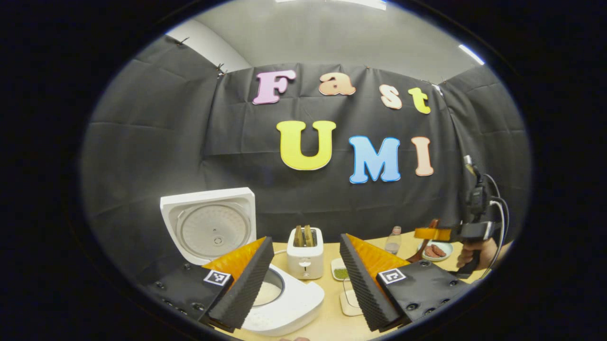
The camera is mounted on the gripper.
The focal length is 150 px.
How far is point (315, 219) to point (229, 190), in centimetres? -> 65.8 centimeters
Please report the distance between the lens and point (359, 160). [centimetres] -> 87.5 centimeters
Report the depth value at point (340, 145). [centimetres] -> 88.4 centimeters
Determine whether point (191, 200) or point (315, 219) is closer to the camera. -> Point (191, 200)
